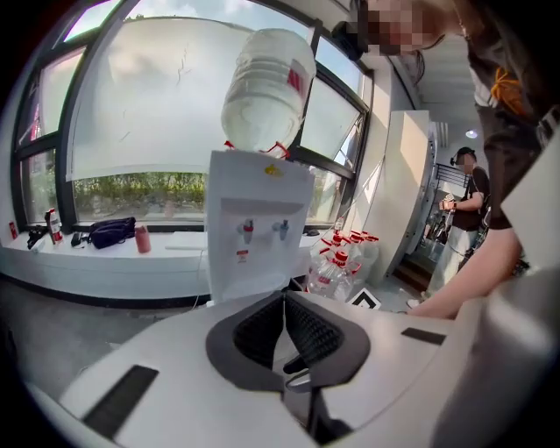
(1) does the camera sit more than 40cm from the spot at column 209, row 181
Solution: no
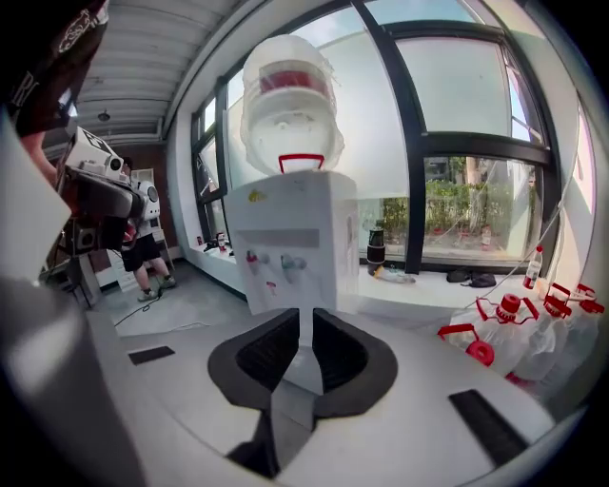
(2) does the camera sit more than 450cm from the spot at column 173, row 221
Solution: no
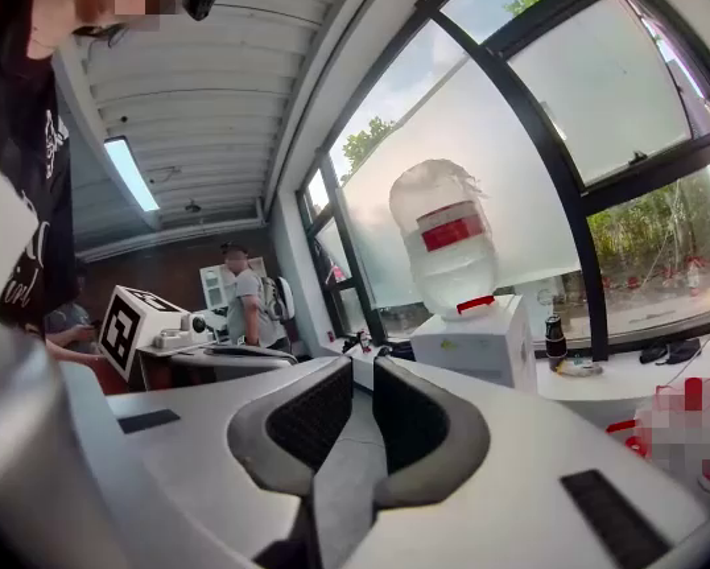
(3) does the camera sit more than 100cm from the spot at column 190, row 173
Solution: yes
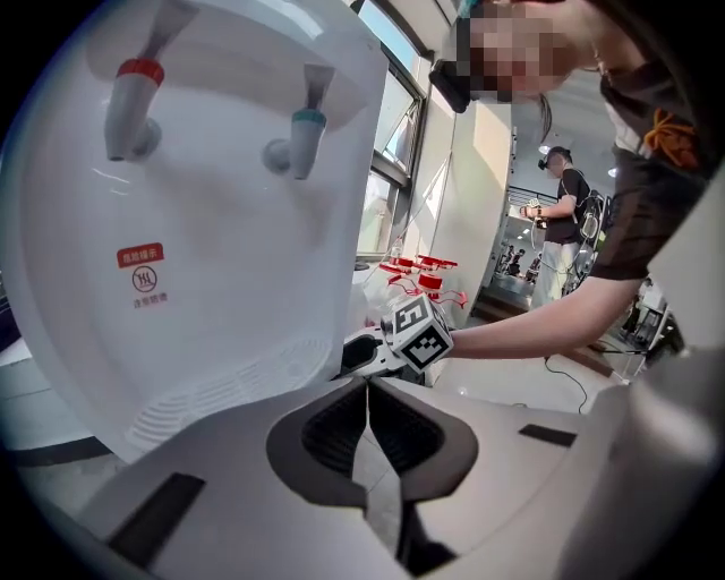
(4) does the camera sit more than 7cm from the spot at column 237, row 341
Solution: yes
